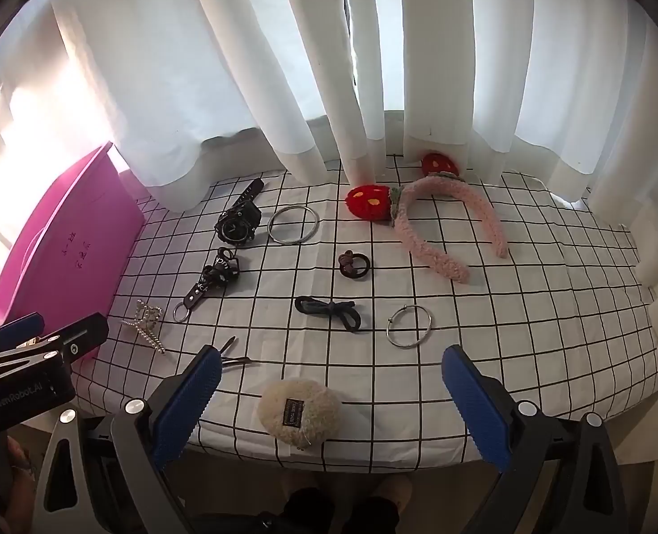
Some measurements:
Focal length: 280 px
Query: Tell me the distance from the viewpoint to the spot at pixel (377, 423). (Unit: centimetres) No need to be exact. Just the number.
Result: 23
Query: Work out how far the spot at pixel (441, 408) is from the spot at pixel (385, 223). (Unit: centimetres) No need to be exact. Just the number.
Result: 24
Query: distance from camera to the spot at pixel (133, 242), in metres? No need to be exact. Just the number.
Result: 0.43
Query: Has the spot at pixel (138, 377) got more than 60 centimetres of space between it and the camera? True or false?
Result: False
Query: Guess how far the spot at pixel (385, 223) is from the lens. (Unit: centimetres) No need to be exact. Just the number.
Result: 37
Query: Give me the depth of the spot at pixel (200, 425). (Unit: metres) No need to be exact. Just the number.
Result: 0.25
